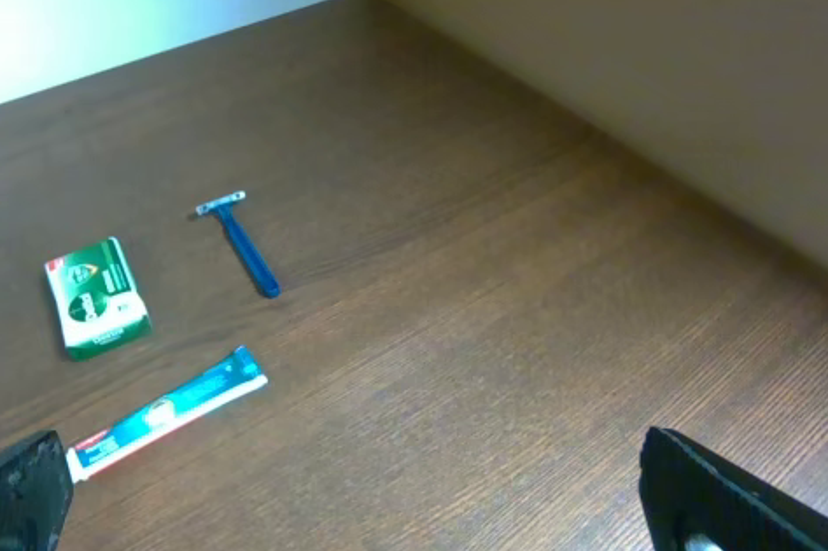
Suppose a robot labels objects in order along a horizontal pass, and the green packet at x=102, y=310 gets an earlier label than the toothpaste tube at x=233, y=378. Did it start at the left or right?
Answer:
left
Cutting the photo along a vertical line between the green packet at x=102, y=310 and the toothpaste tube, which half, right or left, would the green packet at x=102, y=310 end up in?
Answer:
left
